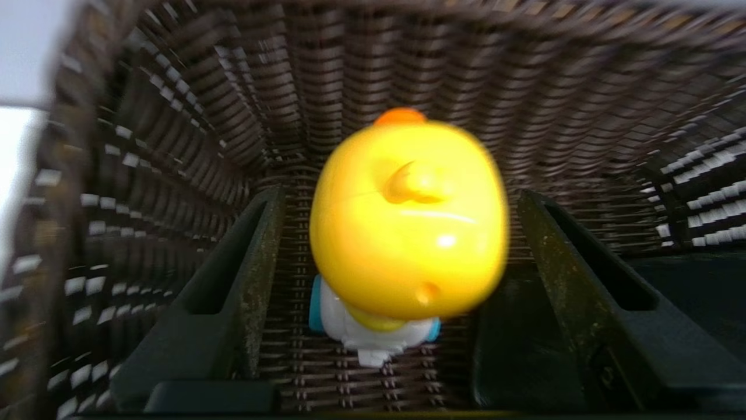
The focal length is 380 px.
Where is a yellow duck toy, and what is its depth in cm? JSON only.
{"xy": [410, 220], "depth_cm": 7.4}
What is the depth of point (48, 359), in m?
0.091
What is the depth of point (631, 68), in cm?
14.6
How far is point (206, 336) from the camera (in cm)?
6.9
